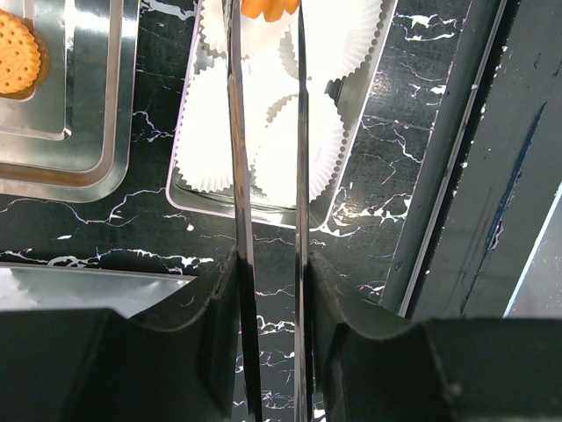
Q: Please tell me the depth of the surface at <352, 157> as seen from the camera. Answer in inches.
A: 11.5 in
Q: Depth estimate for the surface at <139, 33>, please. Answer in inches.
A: 9.0 in
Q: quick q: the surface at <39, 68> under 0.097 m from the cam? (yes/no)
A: No
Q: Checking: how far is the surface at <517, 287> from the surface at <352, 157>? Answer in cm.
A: 26.2 cm
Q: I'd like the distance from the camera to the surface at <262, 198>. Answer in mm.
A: 257 mm
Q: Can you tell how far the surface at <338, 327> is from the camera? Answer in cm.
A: 7.0 cm
